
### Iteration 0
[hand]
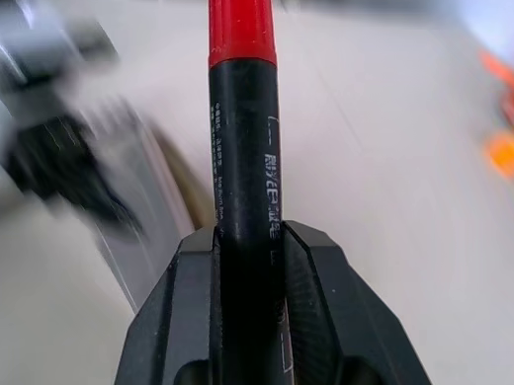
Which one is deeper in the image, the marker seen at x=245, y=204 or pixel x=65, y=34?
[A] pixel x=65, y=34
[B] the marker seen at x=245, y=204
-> A
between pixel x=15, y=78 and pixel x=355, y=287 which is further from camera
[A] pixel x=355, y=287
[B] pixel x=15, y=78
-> B
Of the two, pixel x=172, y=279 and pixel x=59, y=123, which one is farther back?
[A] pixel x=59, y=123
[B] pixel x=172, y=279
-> A

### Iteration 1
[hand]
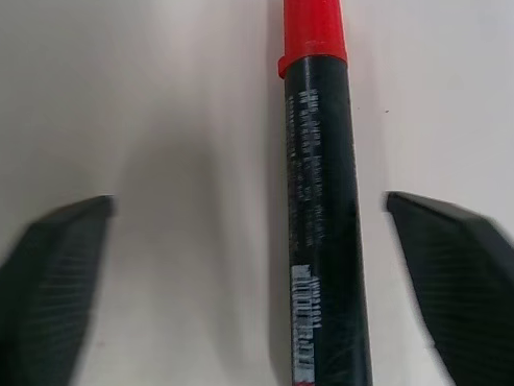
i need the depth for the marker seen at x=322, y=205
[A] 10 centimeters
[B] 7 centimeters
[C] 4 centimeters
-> A
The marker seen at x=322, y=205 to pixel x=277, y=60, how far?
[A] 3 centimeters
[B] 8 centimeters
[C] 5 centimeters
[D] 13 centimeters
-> C
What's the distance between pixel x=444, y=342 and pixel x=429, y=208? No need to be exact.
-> 3 centimeters
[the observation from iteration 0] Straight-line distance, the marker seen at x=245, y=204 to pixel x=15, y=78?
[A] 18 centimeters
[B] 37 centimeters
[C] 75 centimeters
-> A
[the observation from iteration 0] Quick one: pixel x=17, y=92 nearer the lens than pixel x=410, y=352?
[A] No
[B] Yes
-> A
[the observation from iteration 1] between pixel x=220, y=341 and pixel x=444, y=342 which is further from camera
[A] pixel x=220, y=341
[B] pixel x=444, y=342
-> A
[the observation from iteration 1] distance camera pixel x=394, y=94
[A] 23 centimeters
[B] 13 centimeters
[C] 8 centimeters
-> B
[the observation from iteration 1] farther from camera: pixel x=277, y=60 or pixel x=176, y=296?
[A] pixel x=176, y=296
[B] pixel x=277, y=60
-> B
